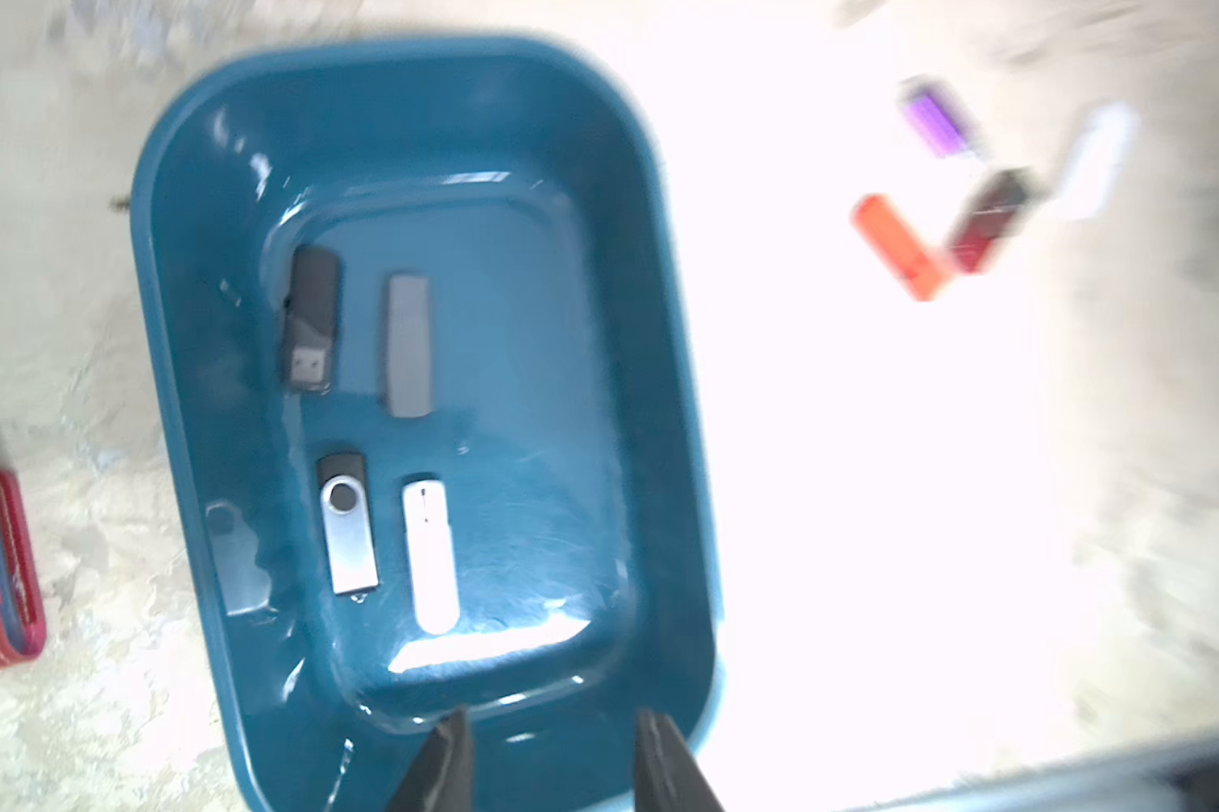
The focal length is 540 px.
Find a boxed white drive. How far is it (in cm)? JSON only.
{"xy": [431, 556], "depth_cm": 22.1}
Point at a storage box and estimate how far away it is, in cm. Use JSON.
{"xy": [632, 366], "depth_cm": 22.7}
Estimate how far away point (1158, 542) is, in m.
0.298
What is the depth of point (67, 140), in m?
0.206
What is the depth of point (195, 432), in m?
0.159
